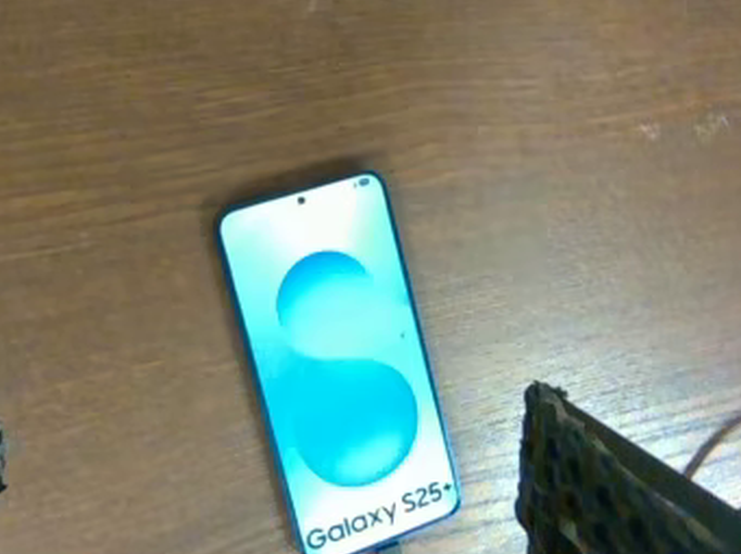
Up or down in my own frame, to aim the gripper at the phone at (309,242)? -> You'd move down.
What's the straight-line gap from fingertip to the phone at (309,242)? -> The gap is 198 millimetres.
